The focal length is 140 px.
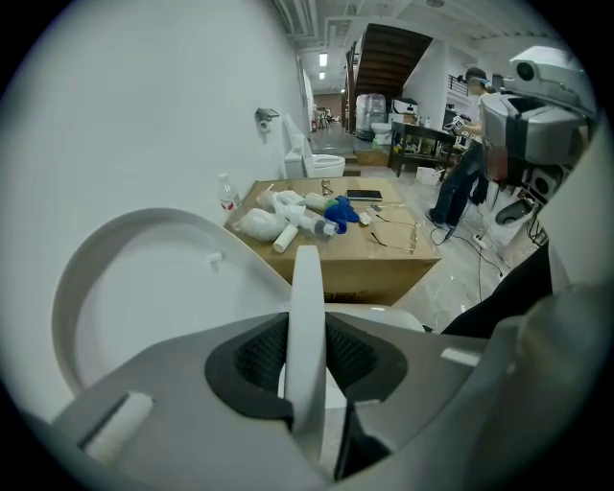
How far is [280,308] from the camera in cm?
44.9

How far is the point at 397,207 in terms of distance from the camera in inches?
20.93

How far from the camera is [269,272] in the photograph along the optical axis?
35.9cm

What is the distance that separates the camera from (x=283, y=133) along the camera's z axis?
1307 millimetres

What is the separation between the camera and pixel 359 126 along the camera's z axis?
2.836 metres

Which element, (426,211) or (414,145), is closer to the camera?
(426,211)

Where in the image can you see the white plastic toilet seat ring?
[308, 287]

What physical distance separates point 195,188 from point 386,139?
141.80 inches

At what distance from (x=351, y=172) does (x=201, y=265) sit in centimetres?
248.5

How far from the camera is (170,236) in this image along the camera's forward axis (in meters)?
0.163

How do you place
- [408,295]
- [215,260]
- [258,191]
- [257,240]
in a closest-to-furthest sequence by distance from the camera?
[215,260] < [257,240] < [258,191] < [408,295]

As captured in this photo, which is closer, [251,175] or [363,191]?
[363,191]

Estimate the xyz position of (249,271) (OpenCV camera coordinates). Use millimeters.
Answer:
(-123, 70, 324)

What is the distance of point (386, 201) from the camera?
1.861ft

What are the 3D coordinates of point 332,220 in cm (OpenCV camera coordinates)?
(10.6, -7.8, 49.8)

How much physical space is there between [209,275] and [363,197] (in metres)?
0.633

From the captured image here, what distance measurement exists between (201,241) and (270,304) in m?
0.270

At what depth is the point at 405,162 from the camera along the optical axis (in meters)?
2.016
